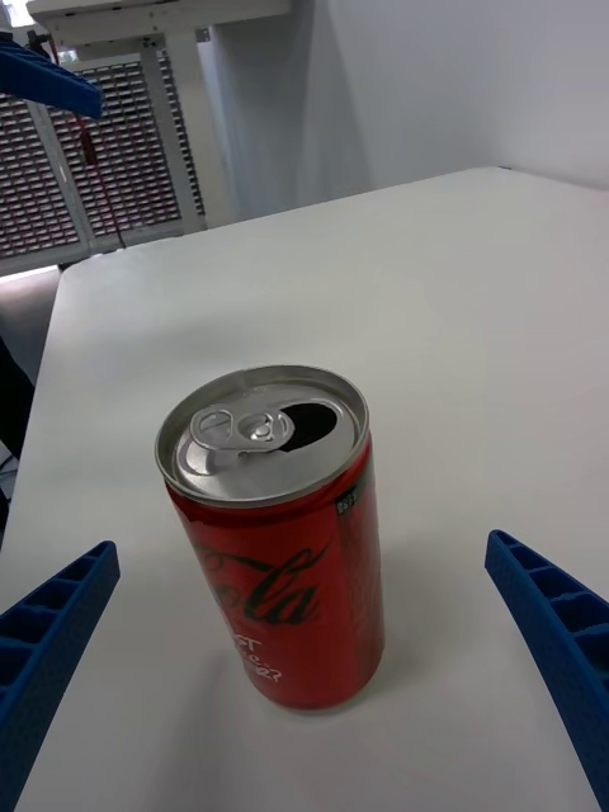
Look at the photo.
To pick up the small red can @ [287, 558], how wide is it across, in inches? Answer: 2in
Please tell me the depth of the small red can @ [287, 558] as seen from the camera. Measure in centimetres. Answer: 11cm
